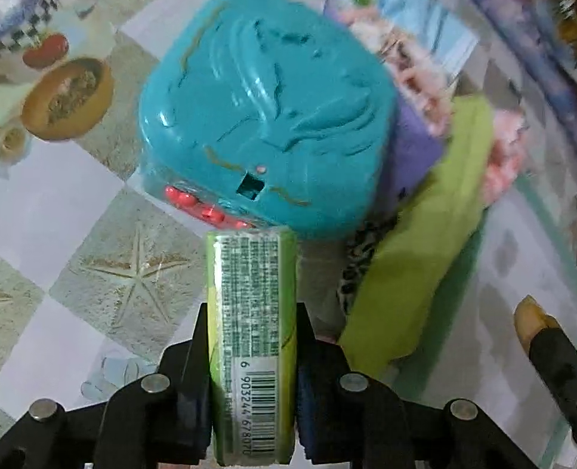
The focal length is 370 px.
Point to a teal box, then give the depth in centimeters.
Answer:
[268,121], 10.2 centimeters

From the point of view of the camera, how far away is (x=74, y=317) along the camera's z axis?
0.147 metres

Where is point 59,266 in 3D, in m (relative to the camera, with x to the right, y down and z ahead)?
(-0.105, 0.016, 0.146)

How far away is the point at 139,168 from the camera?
167mm

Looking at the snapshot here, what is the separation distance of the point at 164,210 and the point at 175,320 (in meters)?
0.054

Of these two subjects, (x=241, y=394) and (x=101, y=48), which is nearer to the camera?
(x=241, y=394)

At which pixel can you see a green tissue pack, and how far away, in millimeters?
(255, 336), 88 millimeters

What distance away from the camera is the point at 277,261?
0.090 metres

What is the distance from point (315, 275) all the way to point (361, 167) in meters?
0.097

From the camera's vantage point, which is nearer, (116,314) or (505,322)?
(116,314)

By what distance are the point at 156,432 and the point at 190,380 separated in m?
0.018

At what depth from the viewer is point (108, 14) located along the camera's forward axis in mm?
159

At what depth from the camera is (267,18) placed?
0.107 metres

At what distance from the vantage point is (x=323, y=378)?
0.291ft

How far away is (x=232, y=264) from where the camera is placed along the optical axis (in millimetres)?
89

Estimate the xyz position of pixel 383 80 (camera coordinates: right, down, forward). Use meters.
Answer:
(0.037, -0.057, 0.127)

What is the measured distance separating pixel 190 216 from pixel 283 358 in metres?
0.107

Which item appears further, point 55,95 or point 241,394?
point 55,95

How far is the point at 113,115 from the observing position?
6.35 inches
